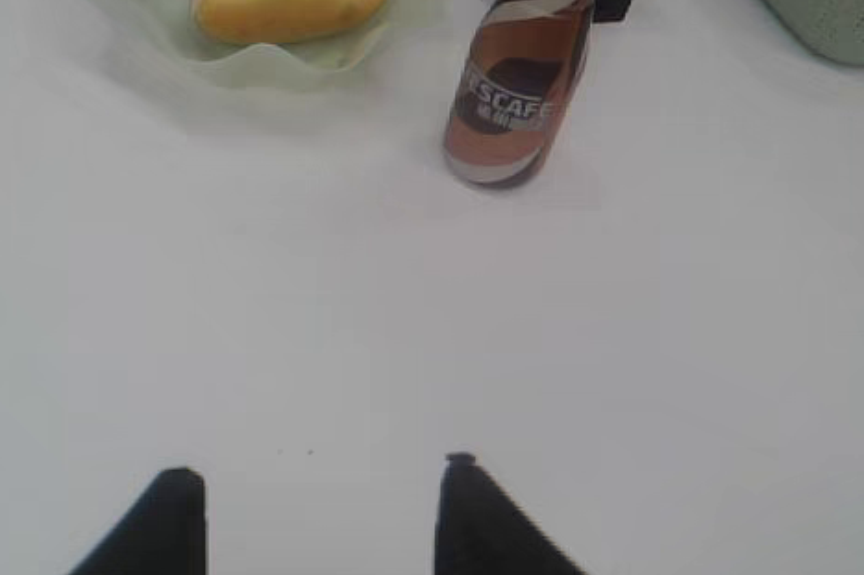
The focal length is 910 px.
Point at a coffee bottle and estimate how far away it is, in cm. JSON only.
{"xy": [530, 45], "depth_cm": 41.7}
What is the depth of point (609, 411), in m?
0.41
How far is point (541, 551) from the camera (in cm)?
9.3
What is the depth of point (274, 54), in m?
0.46
